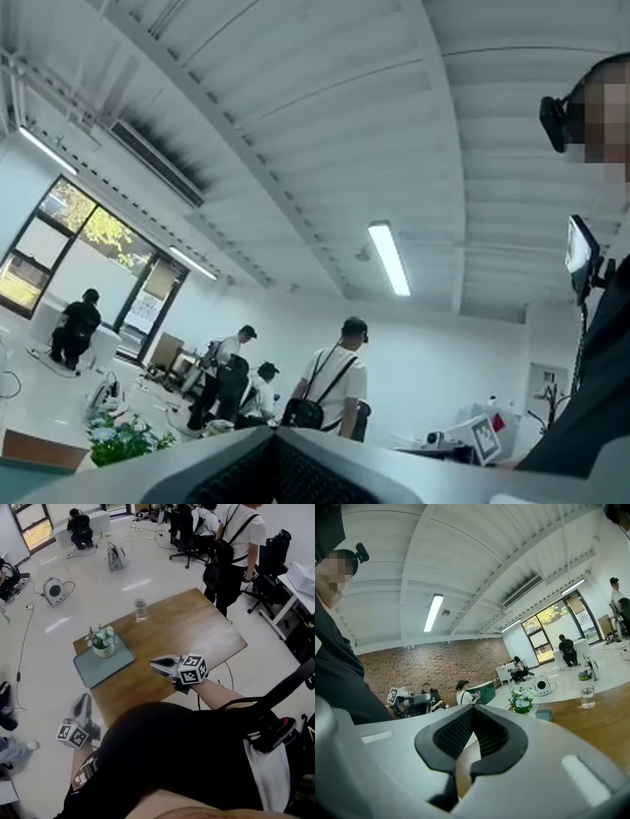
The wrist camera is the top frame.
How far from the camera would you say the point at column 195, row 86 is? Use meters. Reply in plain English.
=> Approximately 1.86 meters.
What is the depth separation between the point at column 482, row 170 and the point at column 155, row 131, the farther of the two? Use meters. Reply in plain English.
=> 0.65 meters, approximately.
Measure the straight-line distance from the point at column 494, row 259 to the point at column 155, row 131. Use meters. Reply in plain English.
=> Just about 4.03 meters.
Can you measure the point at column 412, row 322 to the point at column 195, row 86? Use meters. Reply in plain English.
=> That's roughly 3.79 meters.
